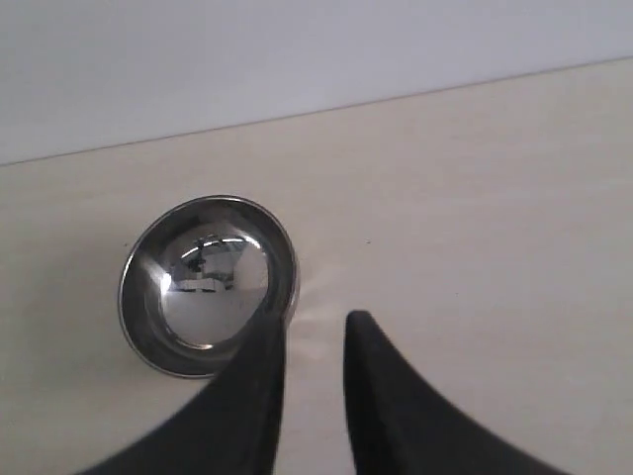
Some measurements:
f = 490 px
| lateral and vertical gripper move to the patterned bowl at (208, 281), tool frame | Left by 8.0 centimetres, down by 10.5 centimetres. |
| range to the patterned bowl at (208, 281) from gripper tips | 27.1 centimetres. |
